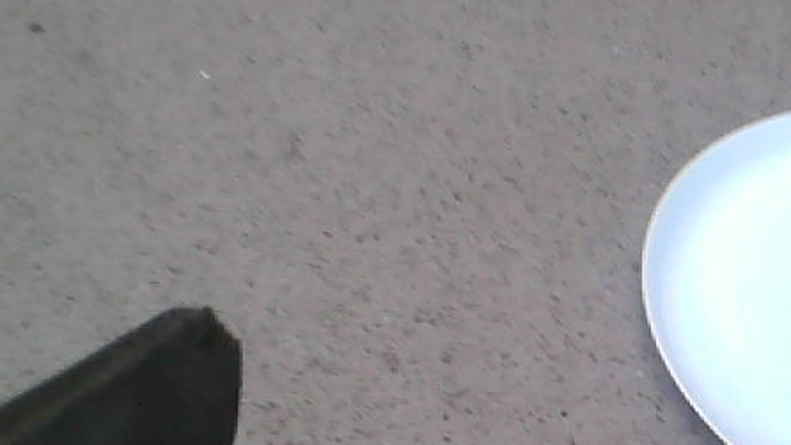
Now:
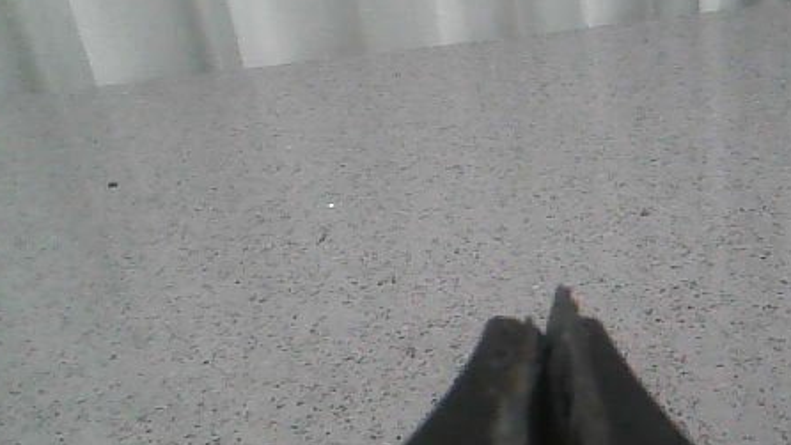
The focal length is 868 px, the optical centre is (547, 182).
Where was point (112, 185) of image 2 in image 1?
[36, 29]
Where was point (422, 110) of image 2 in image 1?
out of view
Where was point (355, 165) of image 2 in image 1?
[338, 32]
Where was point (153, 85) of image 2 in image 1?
out of view
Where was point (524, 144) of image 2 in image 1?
[551, 21]
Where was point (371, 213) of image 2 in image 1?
[355, 119]
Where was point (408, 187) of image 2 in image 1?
[403, 78]
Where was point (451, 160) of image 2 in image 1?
[458, 38]
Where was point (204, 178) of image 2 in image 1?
[150, 30]
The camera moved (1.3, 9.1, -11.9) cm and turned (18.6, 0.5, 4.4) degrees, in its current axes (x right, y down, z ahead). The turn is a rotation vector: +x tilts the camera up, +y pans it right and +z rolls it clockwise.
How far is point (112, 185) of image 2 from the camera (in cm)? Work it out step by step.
In image 1: (36, 29)
Lens distortion: small
Corrected for the turn = (36, 29) rotated by (-18.6, -0.5, -4.4) degrees = (25, 354)
Shift in y = 354 - 185 = 169 px
Pixels from centre = 354 - 182 = 172 px
Depth = (focal length · move down - pixels from centre · move ahead) / shift = (868 · 9.1 - 172 · (-11.9)) / 169 = (7898.8 - (-2046.8)) / 169 = 9945.6 / 169 = 58.8 cm
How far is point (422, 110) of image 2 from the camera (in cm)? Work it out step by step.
In image 1: out of view, so can't triangulate
Estimated depth ≈ 64.5 cm
